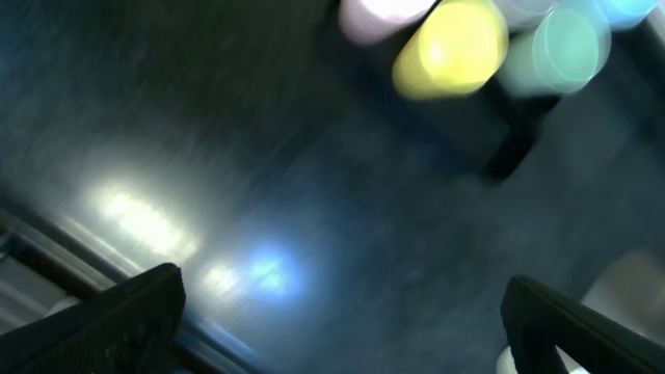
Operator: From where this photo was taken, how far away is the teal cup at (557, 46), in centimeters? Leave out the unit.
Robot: 33.1
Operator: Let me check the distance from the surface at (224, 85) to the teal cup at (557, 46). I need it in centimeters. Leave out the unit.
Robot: 32.9
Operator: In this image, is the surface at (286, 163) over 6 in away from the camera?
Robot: yes
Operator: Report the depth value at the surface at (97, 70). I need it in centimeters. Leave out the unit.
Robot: 29.3
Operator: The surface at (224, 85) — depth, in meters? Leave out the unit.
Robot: 0.320
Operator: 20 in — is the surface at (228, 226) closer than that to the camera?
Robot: yes
